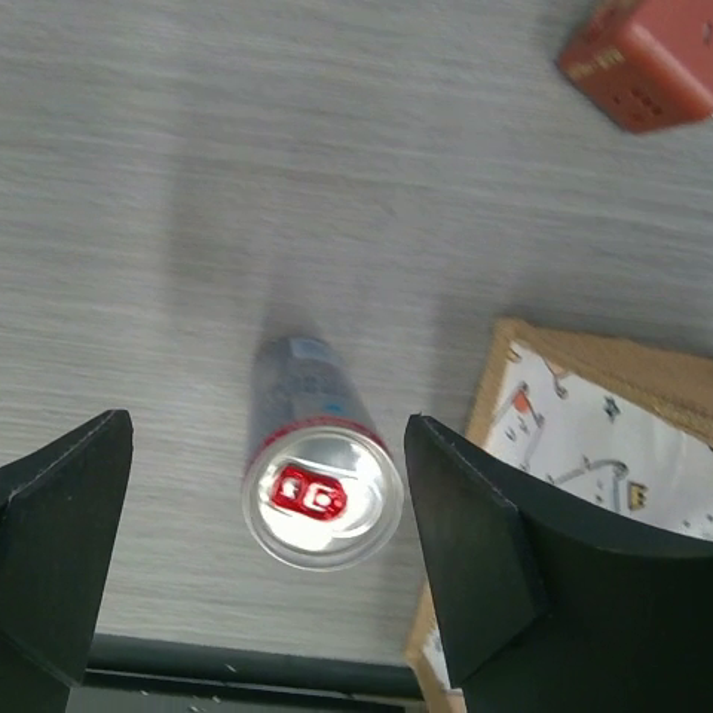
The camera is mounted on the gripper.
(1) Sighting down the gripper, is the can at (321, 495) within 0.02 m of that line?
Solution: No.
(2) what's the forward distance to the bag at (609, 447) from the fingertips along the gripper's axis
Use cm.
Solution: Looks like 3.4 cm.
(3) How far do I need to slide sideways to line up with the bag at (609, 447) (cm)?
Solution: 13.1 cm to the right.
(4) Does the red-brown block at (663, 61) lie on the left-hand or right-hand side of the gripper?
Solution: Pretty sure it's right.
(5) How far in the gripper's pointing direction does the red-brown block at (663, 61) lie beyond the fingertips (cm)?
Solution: Approximately 15.8 cm.
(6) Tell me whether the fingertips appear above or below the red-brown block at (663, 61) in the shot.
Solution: The fingertips appear below the red-brown block at (663, 61) in the shot.
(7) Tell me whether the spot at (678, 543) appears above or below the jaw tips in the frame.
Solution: In the frame, the spot at (678, 543) is below the jaw tips.
